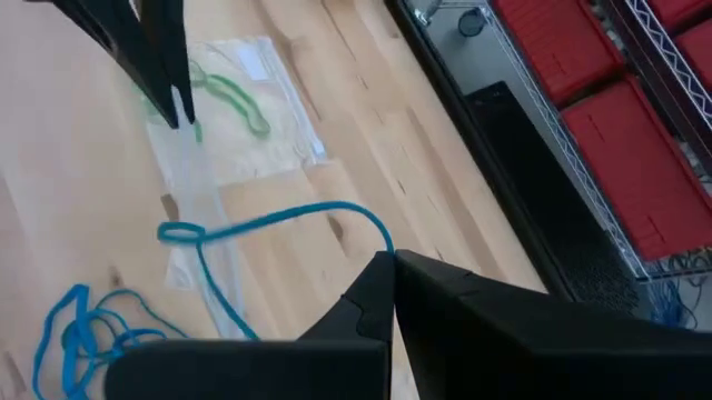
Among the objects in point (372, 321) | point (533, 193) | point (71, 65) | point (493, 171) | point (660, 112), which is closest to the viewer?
point (372, 321)

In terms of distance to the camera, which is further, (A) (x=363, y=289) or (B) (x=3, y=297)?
(B) (x=3, y=297)

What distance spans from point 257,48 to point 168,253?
0.783 ft

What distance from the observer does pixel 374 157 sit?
0.41 metres

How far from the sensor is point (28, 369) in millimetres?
236

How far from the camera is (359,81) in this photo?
17.28 inches

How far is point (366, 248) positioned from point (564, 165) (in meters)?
1.10

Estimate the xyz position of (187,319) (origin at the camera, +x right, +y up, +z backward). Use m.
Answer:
(-0.134, -0.092, -0.282)

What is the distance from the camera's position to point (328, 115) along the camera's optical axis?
0.40m

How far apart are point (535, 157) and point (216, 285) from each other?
2.327ft

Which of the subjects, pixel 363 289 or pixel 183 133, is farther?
pixel 183 133

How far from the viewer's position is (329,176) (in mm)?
378

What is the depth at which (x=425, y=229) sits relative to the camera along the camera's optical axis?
0.41 metres

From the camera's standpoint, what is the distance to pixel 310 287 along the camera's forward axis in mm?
330

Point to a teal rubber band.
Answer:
[298,211]

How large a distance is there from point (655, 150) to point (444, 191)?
100.2 cm

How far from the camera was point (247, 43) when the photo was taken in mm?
391

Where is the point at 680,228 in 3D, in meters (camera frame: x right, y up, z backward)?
(0.946, -0.076, -1.047)
